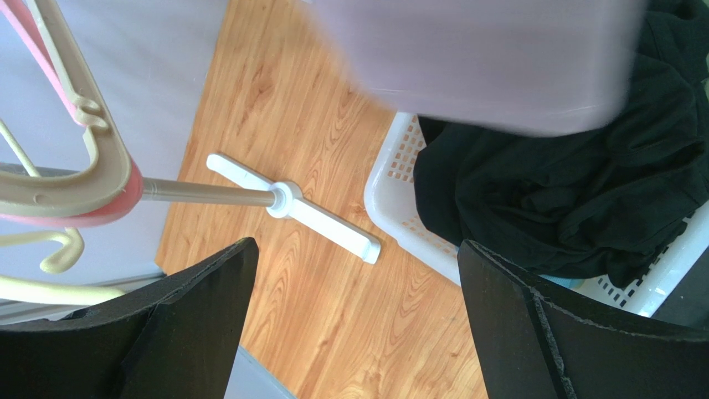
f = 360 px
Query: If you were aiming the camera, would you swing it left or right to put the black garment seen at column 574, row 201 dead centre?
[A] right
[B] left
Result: [A]
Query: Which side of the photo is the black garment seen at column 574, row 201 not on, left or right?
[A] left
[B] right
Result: [A]
